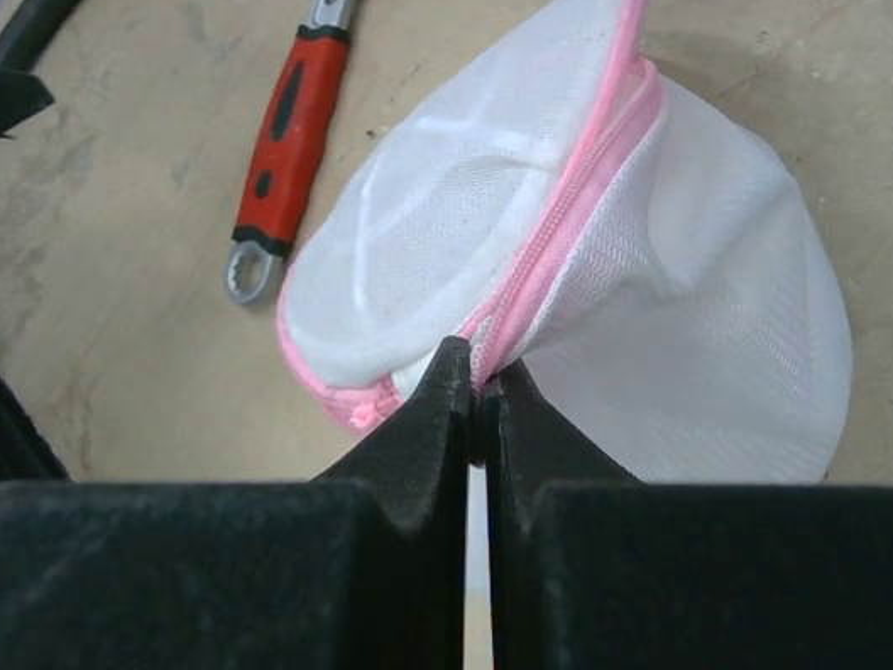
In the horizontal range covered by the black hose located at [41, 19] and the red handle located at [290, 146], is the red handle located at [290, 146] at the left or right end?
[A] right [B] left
[A] right
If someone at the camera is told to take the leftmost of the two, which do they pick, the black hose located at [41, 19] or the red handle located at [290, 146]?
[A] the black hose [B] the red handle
[A] the black hose
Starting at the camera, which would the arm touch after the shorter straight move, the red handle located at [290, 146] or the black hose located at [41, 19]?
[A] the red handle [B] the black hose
[A] the red handle
